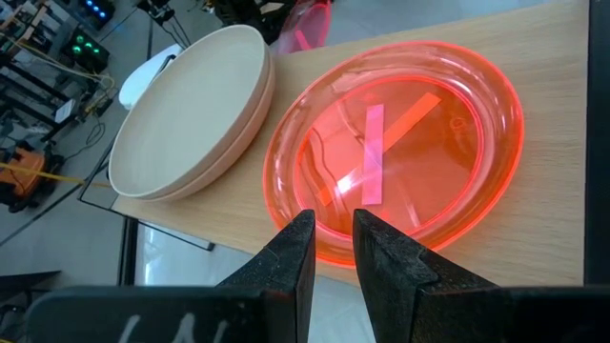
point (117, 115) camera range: 300 centimeters
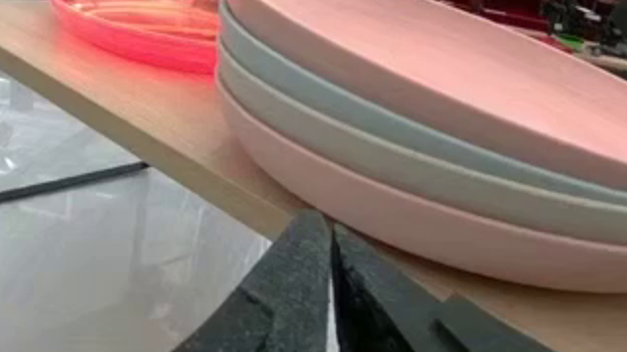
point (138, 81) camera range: 28 centimeters
